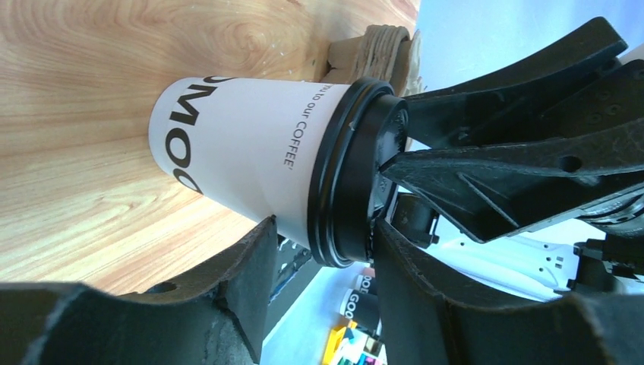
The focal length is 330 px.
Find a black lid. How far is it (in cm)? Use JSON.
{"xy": [351, 193], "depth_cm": 12.5}
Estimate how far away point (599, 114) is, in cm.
16.0
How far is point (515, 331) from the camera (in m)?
0.042
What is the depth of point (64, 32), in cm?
12.4
